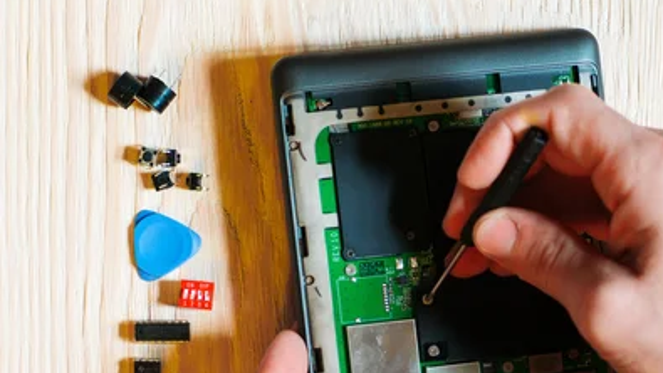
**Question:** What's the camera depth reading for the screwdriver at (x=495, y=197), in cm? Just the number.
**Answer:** 42.0

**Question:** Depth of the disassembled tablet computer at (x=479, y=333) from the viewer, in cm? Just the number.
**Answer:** 45.6

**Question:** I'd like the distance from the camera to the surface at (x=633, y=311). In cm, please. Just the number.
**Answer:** 40.4

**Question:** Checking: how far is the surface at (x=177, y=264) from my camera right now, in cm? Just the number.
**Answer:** 46.2

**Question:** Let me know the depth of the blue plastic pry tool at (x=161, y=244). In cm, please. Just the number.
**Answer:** 46.0

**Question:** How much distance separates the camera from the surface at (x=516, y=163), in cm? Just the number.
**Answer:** 41.3

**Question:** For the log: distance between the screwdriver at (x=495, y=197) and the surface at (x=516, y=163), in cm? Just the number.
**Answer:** 1.4

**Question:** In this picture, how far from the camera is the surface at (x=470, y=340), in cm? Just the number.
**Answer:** 45.5

